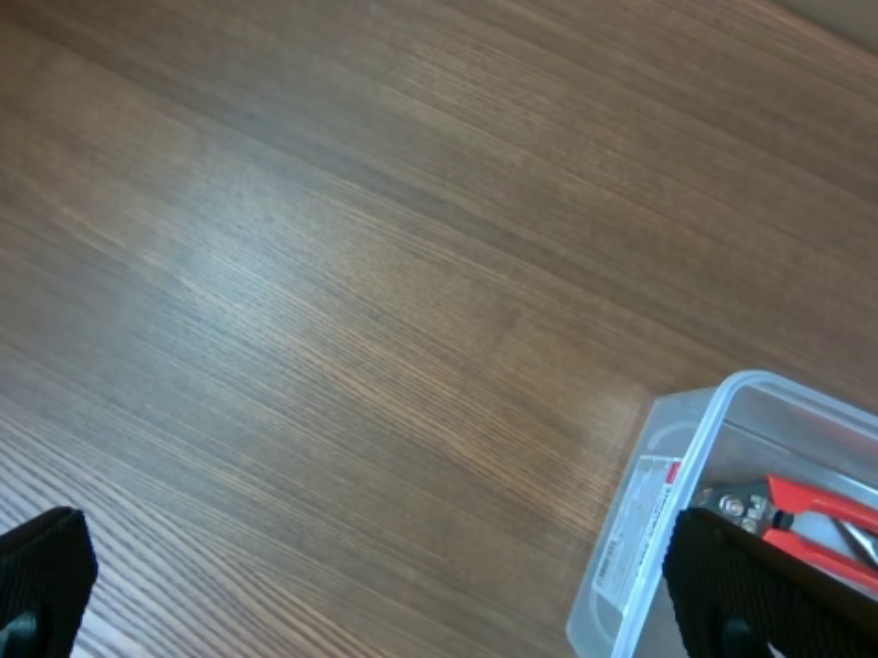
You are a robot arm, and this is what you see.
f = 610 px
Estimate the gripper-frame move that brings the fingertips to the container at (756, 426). 230 millimeters right, 150 millimeters down, 238 millimeters forward.
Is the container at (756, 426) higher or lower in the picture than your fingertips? Higher.
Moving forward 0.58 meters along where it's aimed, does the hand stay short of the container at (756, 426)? No.
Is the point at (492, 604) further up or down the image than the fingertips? Down.
